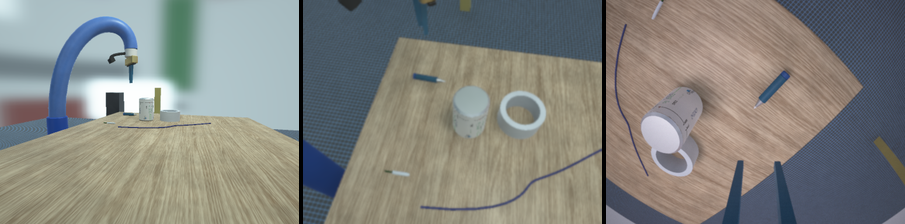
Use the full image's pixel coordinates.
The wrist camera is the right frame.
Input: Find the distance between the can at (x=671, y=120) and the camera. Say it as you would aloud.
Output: Twenty-one centimetres
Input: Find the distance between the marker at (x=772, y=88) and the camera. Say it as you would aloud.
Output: Twenty-eight centimetres
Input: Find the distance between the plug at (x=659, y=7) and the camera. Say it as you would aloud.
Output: Twenty-two centimetres
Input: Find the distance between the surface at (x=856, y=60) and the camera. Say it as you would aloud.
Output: One hundred ten centimetres
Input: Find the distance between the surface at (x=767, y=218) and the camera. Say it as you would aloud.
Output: Two hundred ten centimetres
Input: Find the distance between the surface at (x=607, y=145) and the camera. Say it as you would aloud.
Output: Thirty-nine centimetres
